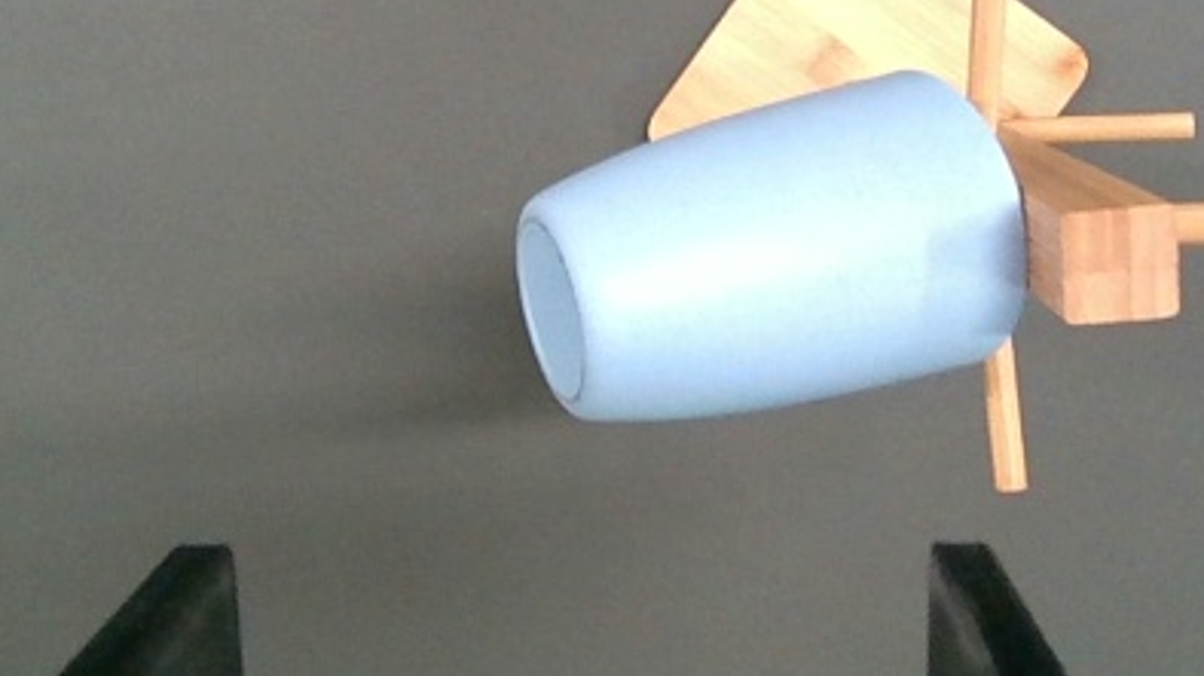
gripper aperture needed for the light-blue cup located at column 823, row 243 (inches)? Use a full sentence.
From the image, the width of the light-blue cup located at column 823, row 243 is estimated at 2.7in.
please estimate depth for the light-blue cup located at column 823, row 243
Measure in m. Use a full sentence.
The depth of the light-blue cup located at column 823, row 243 is 0.266m.
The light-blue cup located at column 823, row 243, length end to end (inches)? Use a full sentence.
The span of the light-blue cup located at column 823, row 243 along its longest direction is 4.8in.
